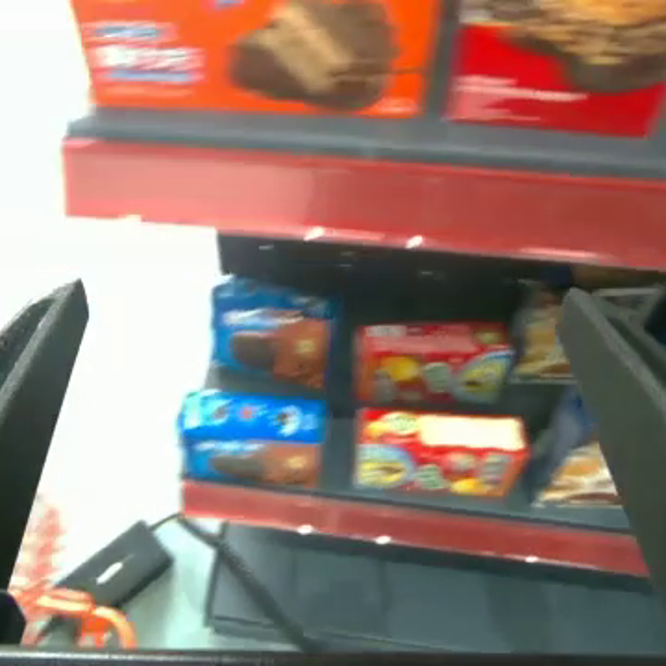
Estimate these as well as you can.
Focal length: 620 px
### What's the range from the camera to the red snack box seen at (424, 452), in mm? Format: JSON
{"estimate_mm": 553}

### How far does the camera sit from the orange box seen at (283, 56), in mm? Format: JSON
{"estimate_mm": 274}

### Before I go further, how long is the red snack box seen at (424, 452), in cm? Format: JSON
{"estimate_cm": 14.7}

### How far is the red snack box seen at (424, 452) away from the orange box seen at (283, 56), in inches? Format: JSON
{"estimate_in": 15.0}

